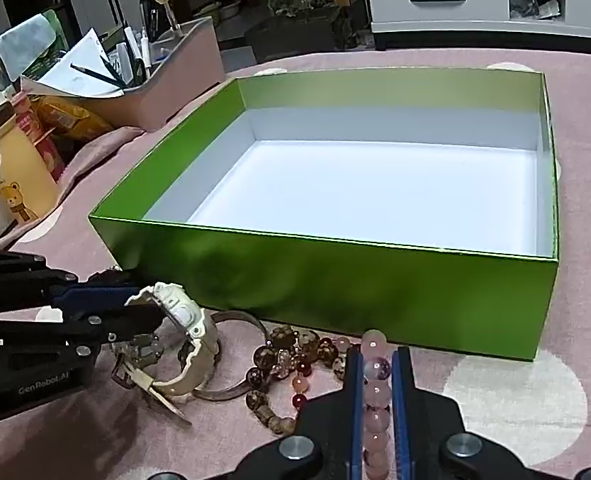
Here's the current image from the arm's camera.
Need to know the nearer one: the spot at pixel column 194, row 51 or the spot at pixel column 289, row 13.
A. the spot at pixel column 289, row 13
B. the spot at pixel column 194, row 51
B. the spot at pixel column 194, row 51
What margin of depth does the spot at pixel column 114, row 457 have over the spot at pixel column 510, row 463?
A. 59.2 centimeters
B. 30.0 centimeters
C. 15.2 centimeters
C. 15.2 centimeters
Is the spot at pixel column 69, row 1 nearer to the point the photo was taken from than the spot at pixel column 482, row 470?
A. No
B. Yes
A. No
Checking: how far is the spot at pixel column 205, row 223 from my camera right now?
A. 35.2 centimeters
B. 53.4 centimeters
A. 35.2 centimeters
